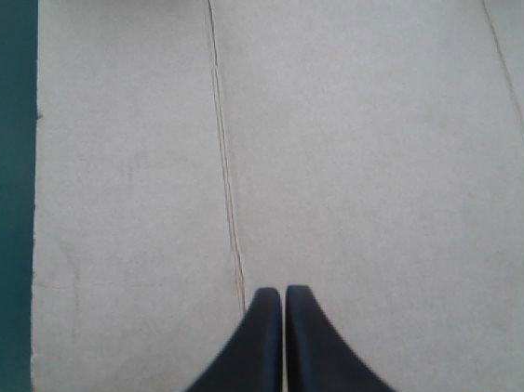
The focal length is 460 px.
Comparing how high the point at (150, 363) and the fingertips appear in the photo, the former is lower.
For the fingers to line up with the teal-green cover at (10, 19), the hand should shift 173 mm to the left.
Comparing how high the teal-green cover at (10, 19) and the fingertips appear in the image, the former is higher.
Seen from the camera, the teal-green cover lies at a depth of 301 mm.
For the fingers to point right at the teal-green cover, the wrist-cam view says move up.
